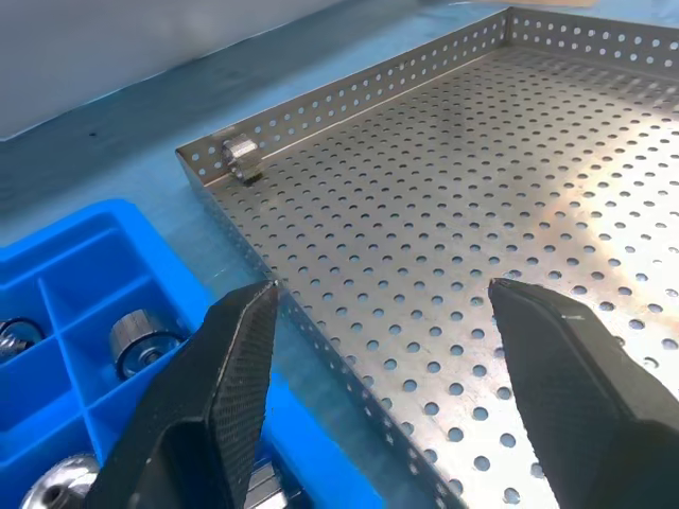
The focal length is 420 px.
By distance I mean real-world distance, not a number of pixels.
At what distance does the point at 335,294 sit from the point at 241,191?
14.7 cm

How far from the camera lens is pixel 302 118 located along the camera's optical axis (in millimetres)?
381

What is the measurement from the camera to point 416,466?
15.8cm

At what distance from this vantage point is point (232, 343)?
0.07 metres

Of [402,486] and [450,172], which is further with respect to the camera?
[450,172]

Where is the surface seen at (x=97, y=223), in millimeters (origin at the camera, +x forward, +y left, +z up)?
(247, 145, 22)

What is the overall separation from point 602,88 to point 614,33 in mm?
59

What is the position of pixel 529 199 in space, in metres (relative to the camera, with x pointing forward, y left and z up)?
(0.285, -0.130, 0.041)

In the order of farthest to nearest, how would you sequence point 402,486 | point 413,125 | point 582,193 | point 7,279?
point 413,125
point 582,193
point 7,279
point 402,486

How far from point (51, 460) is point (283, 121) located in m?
0.30

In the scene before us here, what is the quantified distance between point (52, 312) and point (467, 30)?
1.467ft

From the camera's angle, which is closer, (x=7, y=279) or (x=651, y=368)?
(x=651, y=368)

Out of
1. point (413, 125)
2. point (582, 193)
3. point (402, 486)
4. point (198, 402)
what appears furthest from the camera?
point (413, 125)

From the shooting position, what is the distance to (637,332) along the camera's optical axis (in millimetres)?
203

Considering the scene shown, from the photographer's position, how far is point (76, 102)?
21.40 inches

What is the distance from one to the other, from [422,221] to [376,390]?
129 millimetres

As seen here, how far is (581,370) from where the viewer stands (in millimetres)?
68

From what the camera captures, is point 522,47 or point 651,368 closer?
point 651,368

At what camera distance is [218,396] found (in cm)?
6.4

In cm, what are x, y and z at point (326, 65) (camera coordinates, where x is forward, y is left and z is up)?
(53.3, 1.8, 25.0)

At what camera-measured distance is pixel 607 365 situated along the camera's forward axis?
0.07m

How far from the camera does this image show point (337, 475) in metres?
0.12

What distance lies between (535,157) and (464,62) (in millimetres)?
196
